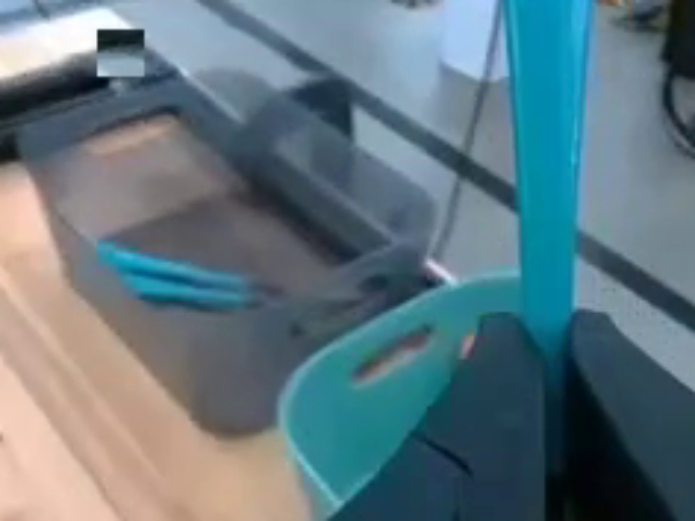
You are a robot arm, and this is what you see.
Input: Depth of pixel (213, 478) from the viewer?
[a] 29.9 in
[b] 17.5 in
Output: b
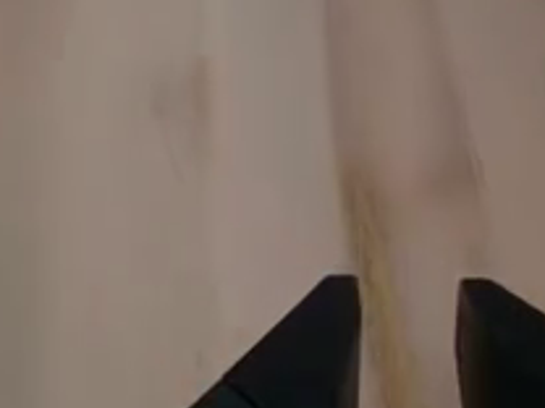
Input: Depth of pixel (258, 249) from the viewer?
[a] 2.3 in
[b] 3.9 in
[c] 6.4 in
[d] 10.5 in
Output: d
